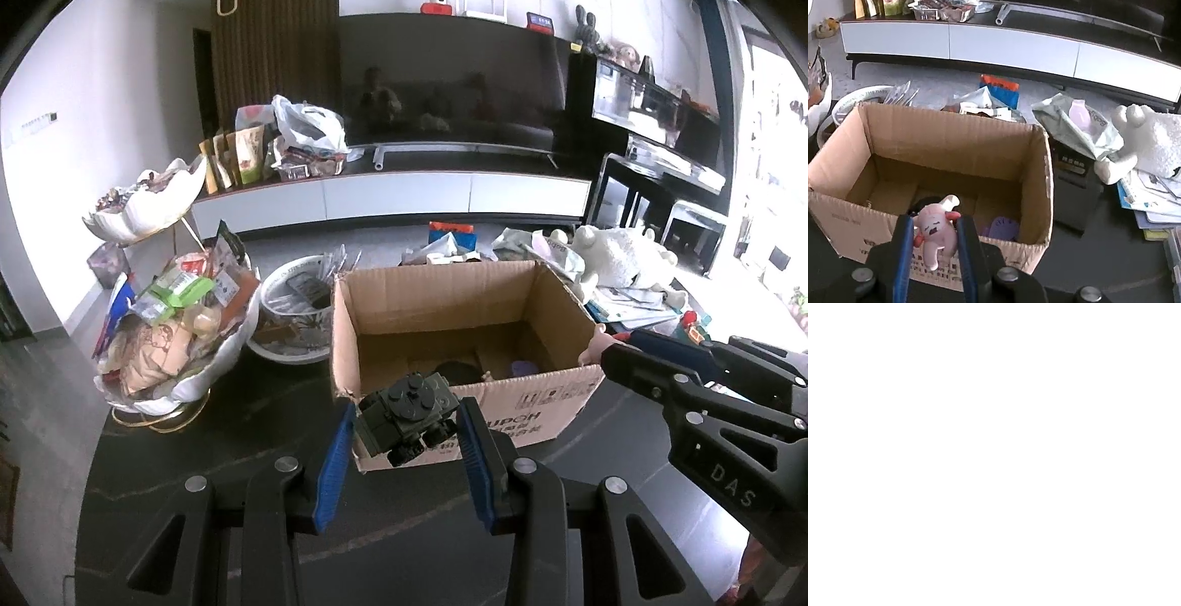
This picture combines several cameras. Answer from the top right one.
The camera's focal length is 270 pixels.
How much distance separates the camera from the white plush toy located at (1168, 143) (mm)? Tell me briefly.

Close to 395 mm.

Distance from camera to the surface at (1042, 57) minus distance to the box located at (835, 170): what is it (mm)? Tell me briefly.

About 1017 mm further away.

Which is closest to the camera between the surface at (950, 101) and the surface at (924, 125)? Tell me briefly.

Going with the surface at (924, 125).

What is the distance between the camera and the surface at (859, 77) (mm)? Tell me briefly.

Around 1538 mm.

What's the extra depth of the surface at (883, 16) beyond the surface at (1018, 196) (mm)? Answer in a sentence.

My estimate is 946 mm.

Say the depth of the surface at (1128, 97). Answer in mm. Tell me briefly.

Roughly 1330 mm from the viewpoint.

